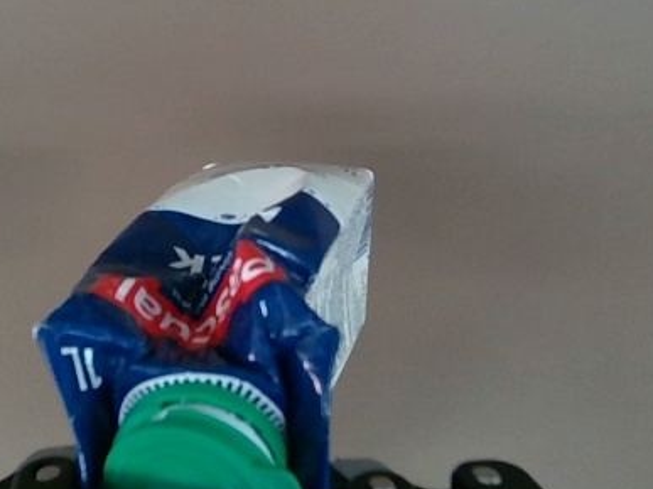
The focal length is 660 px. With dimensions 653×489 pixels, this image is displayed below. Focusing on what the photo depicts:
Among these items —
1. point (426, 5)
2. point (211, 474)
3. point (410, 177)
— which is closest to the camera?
point (211, 474)

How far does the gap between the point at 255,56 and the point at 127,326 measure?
0.443m

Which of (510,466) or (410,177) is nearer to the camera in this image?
(510,466)

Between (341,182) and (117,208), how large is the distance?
1.153 feet

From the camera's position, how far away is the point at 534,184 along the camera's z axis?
0.633 metres

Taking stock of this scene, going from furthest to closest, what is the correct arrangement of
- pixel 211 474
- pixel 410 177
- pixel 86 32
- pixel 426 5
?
pixel 410 177 → pixel 426 5 → pixel 86 32 → pixel 211 474

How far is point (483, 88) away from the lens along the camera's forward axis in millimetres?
581

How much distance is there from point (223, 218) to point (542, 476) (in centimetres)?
73.3

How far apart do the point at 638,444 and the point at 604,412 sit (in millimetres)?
71

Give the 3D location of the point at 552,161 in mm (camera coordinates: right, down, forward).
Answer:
(207, -79, 627)

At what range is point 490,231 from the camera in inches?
25.28

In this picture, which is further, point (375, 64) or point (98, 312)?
point (375, 64)

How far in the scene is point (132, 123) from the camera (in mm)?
516

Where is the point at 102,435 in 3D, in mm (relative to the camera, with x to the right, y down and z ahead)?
(-39, 33, 113)

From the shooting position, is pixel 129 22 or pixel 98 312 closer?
pixel 98 312

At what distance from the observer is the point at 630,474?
0.818 metres

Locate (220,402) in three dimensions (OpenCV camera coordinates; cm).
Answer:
(-1.7, 2.5, 10.4)

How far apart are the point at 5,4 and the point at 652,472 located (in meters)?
0.843

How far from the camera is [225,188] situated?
0.180 m

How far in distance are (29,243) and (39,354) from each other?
111 millimetres

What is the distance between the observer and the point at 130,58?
495 mm

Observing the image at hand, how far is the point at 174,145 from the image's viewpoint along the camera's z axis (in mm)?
533

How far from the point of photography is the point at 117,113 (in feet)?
1.673
